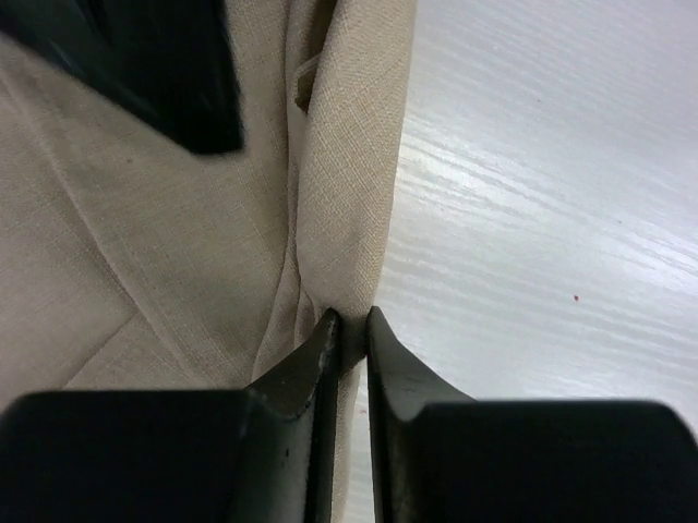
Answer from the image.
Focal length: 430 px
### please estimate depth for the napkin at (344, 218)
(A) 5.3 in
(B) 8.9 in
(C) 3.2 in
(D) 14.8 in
(A)

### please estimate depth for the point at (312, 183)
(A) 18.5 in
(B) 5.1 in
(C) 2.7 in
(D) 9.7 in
(B)

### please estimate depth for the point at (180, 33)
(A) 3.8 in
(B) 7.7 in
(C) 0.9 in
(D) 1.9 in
(A)

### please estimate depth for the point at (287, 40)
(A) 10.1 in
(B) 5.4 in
(B)

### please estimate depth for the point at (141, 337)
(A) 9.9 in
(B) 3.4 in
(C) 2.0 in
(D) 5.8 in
(D)

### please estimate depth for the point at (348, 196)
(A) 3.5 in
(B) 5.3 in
(B)

